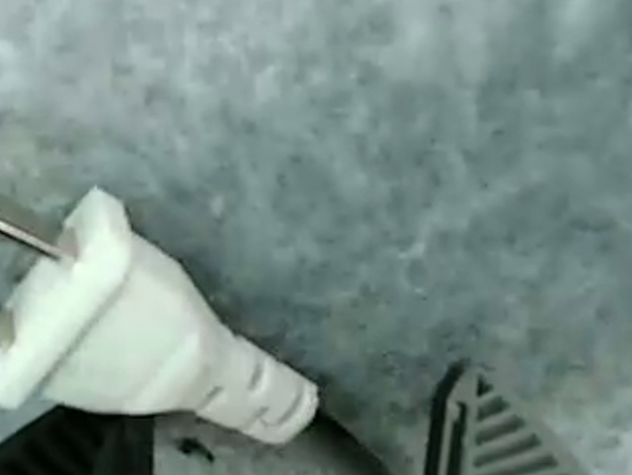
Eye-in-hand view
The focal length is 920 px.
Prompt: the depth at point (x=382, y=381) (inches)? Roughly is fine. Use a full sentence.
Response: The z-distance from the camera to point (x=382, y=381) is 5 inches.

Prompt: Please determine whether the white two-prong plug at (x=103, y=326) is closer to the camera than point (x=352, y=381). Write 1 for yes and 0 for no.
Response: 1

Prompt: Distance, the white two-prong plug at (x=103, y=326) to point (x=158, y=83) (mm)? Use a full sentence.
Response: The Euclidean distance from the white two-prong plug at (x=103, y=326) to point (x=158, y=83) measures 26 millimetres.

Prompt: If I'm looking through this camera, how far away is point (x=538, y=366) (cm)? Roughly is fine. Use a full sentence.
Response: The camera sees point (x=538, y=366) at a depth of 13 centimetres.

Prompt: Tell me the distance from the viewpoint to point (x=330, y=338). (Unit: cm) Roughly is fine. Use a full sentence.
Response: The estimated depth of point (x=330, y=338) from the camera is 12 centimetres.

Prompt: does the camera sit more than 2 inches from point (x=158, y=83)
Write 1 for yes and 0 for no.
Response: 1

